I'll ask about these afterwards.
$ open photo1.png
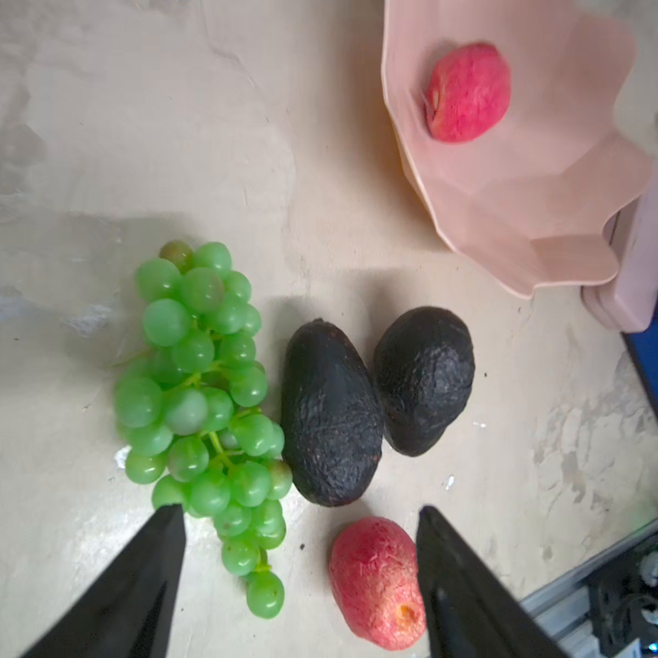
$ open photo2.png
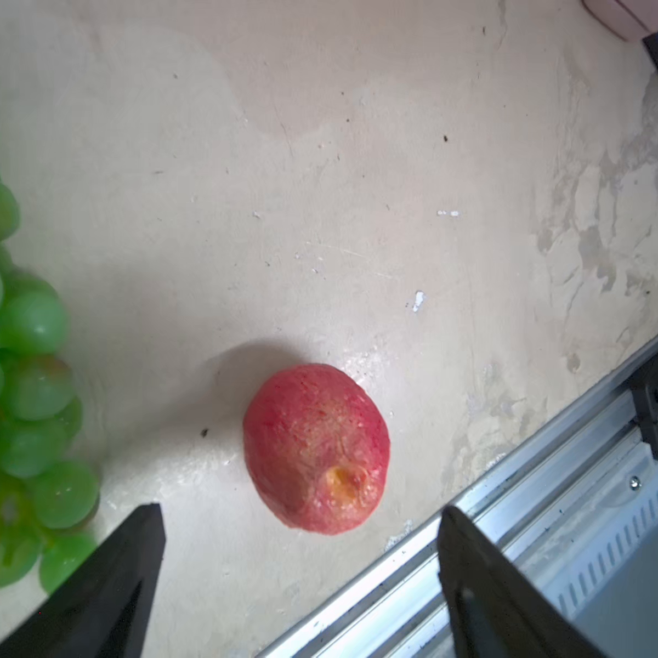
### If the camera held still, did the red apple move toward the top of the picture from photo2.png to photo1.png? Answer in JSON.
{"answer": "yes"}

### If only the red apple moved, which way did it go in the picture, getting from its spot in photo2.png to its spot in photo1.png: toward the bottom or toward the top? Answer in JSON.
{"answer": "toward the top"}

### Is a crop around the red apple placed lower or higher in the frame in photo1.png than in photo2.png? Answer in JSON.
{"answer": "higher"}

